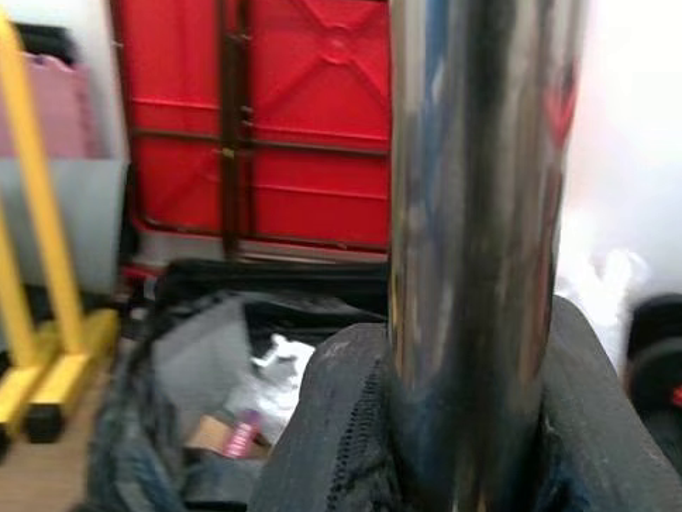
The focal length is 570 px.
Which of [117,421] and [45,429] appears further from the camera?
[45,429]

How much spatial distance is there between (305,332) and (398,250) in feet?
2.88

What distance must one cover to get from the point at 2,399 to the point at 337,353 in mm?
1156

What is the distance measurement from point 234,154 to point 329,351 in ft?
3.57

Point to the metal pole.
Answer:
[481,172]

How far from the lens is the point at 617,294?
41.15 inches

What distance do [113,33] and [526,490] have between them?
1.19 meters

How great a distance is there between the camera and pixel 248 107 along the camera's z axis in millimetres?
1110

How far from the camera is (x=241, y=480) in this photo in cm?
72.0

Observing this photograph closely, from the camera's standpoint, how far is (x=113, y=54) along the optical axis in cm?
109.7

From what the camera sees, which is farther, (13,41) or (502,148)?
(13,41)

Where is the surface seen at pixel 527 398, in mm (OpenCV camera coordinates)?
(21, 16, 63)

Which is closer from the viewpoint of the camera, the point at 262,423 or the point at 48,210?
the point at 262,423

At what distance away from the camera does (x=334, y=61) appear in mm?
1062

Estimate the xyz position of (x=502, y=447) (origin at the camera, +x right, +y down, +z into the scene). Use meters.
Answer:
(0.018, 0.021, 0.064)

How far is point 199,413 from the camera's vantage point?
87.7 centimetres

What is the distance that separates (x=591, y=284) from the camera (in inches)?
42.41

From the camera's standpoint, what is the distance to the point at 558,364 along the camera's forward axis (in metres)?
0.07
